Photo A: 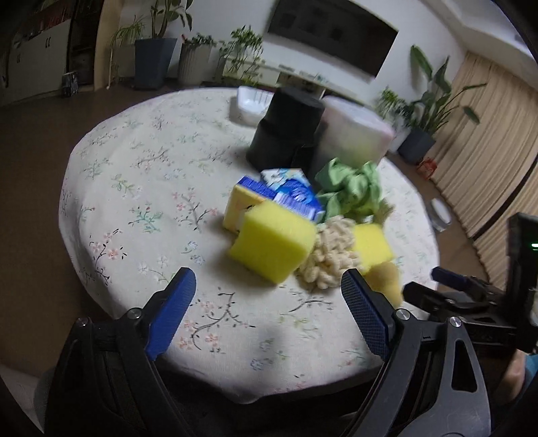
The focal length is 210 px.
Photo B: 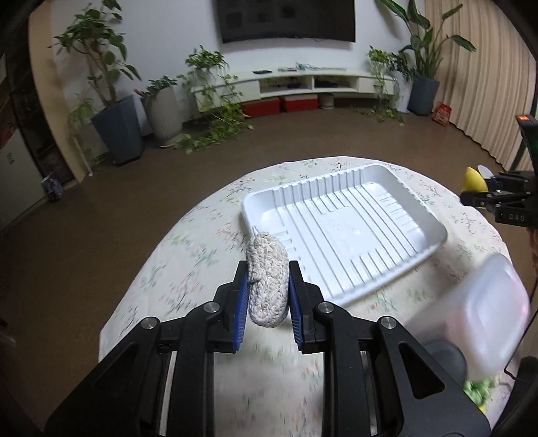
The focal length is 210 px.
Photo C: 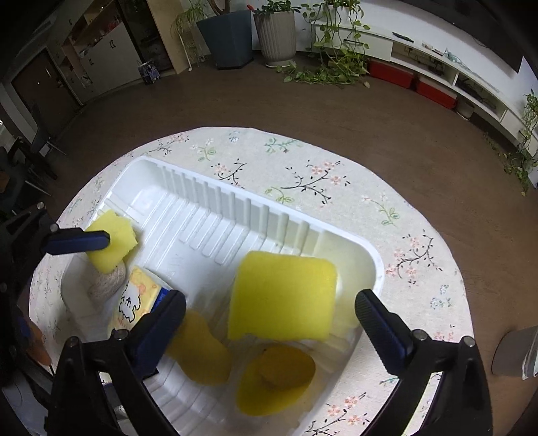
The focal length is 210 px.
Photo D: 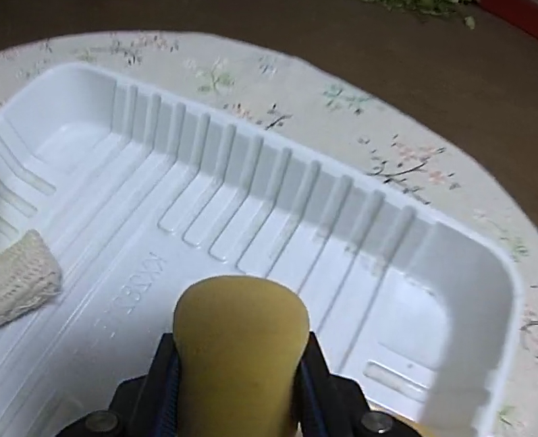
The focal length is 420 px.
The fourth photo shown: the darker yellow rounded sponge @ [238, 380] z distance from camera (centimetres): 9
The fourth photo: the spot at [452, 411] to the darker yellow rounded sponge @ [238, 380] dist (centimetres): 10
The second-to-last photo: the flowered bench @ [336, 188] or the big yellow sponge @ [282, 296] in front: big yellow sponge
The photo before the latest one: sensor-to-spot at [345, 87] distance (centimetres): 100
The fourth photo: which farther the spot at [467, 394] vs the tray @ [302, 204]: tray @ [302, 204]
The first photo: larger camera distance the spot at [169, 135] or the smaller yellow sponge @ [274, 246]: spot at [169, 135]
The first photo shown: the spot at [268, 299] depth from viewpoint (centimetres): 17
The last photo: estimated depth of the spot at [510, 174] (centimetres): 87
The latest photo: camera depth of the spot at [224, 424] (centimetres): 9
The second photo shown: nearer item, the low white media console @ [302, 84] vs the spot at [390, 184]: spot at [390, 184]
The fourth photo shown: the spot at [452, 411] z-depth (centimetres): 14
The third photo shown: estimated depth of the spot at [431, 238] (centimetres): 15
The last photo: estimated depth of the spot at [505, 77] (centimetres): 109
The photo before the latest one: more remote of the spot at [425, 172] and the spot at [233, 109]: spot at [233, 109]
